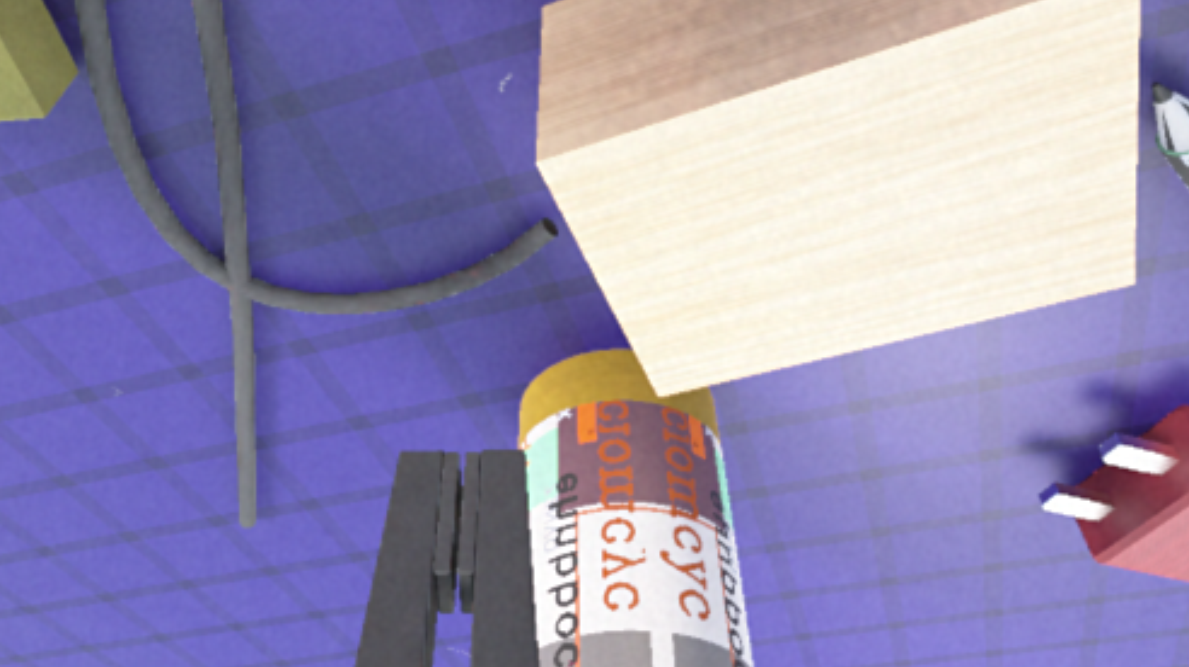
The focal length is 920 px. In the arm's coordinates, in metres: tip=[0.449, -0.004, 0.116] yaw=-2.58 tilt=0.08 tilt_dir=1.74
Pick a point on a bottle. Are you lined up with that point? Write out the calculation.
Bottle: at (644, 578)
Spot straight below the gripper: (491, 195)
Error right in the picture: about 0.031 m
Error up in the picture: about -0.045 m
Picture right, in the arm's axes = (cos(yaw), sin(yaw)) = (cos(-2.58), sin(-2.58)) = (-0.846, -0.533)
Picture up, in the arm's axes = (-sin(yaw), cos(yaw)) = (0.533, -0.846)
Move = error right * picture right + error up * picture up = 0.031 * (-0.846, -0.533) + (-0.045) * (0.533, -0.846) = (-0.050, 0.022) m
Goal = tip + move = (0.449, -0.004) + (-0.050, 0.022) = (0.399, 0.018) m
Distance to move = sqrt((-0.050)^2 + 0.022^2) = 0.055 m
Lined up (within 0.02 m)? 0.055 >= 0.02, so no
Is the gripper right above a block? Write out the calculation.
Block: at (851, 122)
Spot straight below the gripper: (491, 195)
Error right in the picture: about 0.050 m
Error up in the picture: about 0.050 m
Picture right, in the arm's axes = (cos(yaw), sin(yaw)) = (cos(-2.58), sin(-2.58)) = (-0.846, -0.533)
Picture up, in the arm's axes = (-sin(yaw), cos(yaw)) = (0.533, -0.846)
Move = error right * picture right + error up * picture up = 0.050 * (-0.846, -0.533) + 0.050 * (0.533, -0.846) = (-0.016, -0.069) m
Goal = tip + move = (0.449, -0.004) + (-0.016, -0.069) = (0.433, -0.073) m
Distance to move = sqrt((-0.016)^2 + (-0.069)^2) = 0.071 m
Lined up (within 0.02 m)? 0.071 >= 0.02, so no
